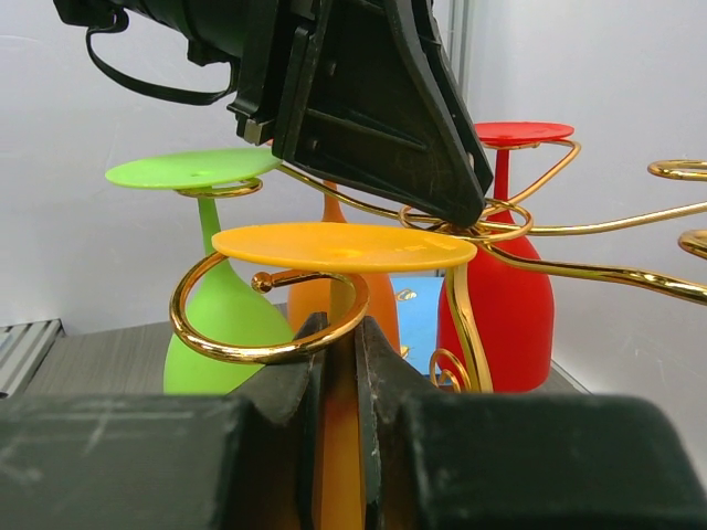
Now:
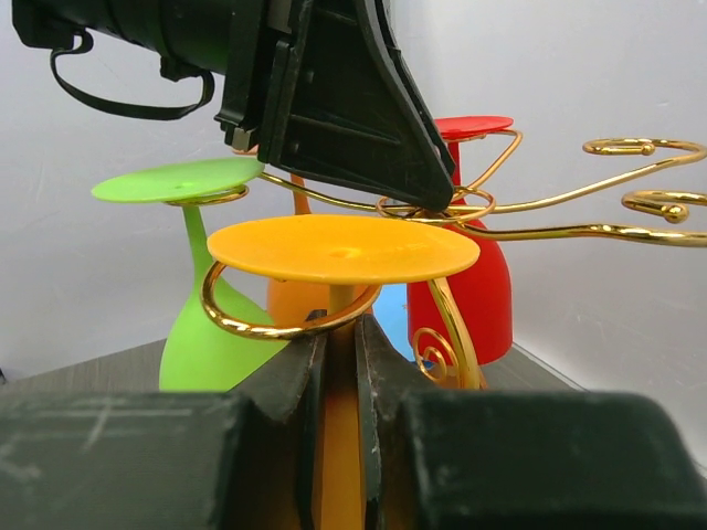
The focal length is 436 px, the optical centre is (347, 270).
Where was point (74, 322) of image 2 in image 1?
[127, 289]
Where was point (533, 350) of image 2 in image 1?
[580, 380]
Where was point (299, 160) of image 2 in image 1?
[317, 158]
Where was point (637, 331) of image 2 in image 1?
[705, 379]
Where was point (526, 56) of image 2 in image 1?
[611, 59]
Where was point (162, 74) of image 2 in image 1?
moved
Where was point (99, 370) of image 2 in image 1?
[143, 338]
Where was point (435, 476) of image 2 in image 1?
on the gripper
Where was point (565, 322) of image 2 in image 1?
[619, 356]
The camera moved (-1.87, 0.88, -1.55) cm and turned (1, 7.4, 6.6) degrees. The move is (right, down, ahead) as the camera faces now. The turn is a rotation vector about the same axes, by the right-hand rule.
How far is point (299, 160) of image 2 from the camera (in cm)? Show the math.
In image 1: (317, 158)
Lens distortion: small
Without the rotation = (317, 158) rotated by (-1, -7.4, -6.6) degrees = (247, 172)
Disparity in x = 247 - 299 = -52 px
Pixels from centre = 247 - 347 = -100 px
Depth = (focal length * move right - pixels from centre * move ahead) / disparity = (436 * (-1.87) - (-100) * (-1.55)) / (-52) = (-815.32 - 155) / (-52) = -970.32 / (-52) = 18.7 cm
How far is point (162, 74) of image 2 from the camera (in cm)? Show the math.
In image 1: it moved, so can't triangulate
Depth: about 19.9 cm
